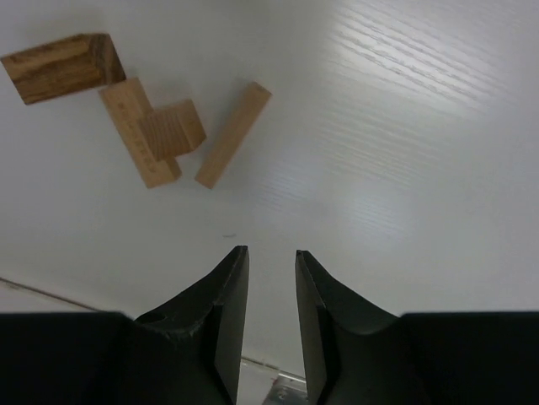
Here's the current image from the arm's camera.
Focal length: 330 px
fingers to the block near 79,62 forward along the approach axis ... 11.3 centimeters.
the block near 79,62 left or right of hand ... Left.
